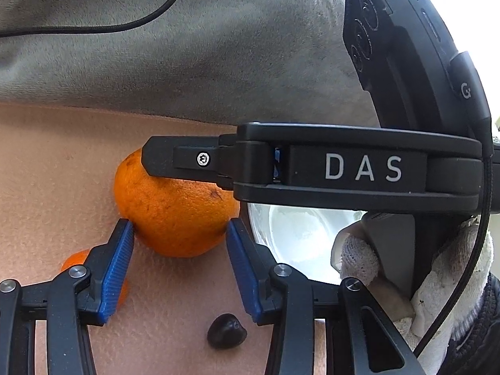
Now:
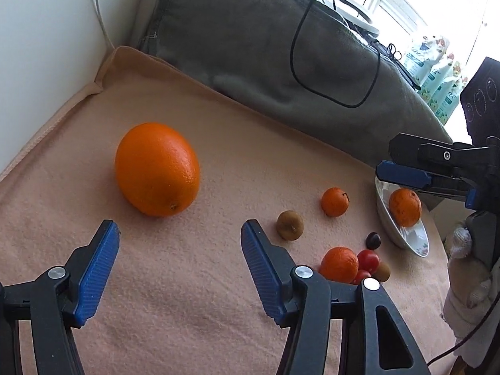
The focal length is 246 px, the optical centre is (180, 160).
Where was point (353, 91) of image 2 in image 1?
out of view
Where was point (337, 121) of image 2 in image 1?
[124, 68]
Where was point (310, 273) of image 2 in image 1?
on the gripper
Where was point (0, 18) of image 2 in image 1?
out of view
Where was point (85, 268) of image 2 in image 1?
on the gripper
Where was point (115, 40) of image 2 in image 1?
out of view
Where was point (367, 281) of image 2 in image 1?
on the gripper
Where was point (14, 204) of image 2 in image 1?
out of view
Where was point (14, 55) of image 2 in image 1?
out of view
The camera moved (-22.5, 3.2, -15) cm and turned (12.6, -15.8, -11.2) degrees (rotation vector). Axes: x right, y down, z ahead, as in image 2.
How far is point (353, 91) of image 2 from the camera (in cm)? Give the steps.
In image 1: out of view, so can't triangulate
Depth ≈ 29.3 cm
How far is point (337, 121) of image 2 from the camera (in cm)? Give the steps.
In image 1: (124, 68)
Lens distortion: too large to triangulate
Depth ≈ 31.6 cm
